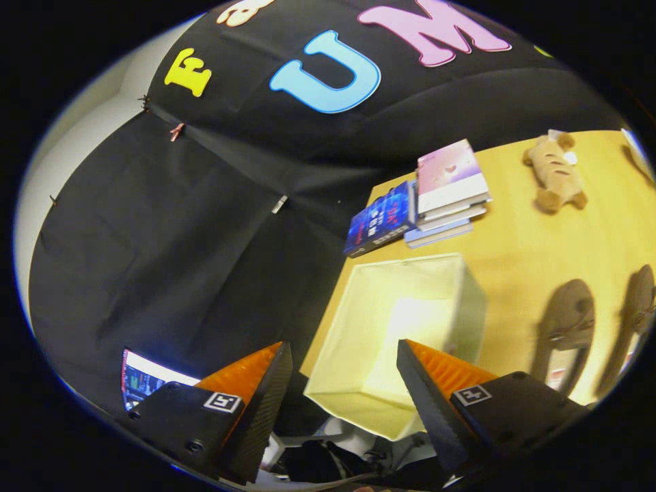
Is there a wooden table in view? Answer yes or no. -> Yes.
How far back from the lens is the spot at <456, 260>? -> Roughly 247 millimetres.
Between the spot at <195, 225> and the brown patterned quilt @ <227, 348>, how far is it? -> This photo doesn't show any brown patterned quilt.
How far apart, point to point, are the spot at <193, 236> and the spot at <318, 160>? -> 654 millimetres or so.
